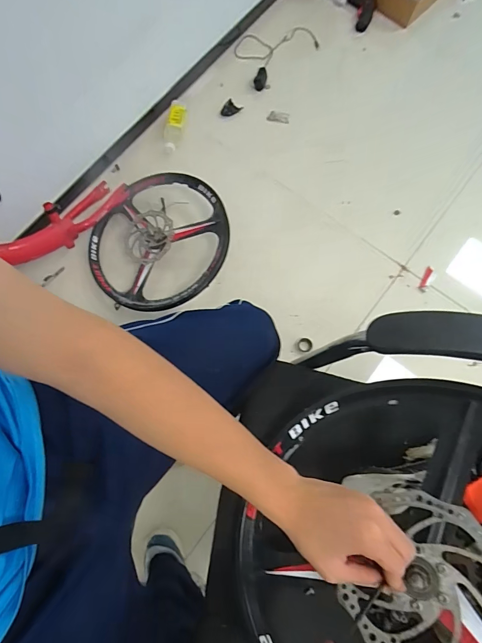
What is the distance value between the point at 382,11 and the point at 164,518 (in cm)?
183.2

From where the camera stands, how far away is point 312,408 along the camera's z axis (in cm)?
48.2

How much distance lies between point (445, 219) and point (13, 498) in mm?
1356

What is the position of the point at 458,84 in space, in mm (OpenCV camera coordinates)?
(763, -825, 1497)

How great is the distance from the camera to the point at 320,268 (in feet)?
3.807

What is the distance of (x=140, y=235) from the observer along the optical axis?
1.024 meters

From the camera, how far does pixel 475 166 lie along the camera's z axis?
137.3 centimetres

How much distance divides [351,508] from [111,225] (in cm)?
106.1

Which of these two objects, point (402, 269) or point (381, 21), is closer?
point (402, 269)

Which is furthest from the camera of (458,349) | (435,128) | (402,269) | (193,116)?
(435,128)

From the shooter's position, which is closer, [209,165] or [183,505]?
[183,505]

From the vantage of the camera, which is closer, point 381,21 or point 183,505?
point 183,505

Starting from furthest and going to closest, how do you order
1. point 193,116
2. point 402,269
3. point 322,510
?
point 193,116, point 402,269, point 322,510

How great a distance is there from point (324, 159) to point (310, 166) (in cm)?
5.6

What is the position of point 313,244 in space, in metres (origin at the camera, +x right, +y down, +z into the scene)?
(0.213, -0.222, 1.170)

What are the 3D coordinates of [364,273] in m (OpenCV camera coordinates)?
(0.364, -0.131, 1.158)

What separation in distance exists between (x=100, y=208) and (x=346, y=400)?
882 millimetres

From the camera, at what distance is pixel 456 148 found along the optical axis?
1.413 metres

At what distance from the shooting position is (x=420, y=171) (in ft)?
4.412

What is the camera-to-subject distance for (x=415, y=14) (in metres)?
1.505

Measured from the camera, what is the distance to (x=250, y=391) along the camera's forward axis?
0.514 meters

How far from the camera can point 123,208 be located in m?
1.063

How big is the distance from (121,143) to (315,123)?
655mm
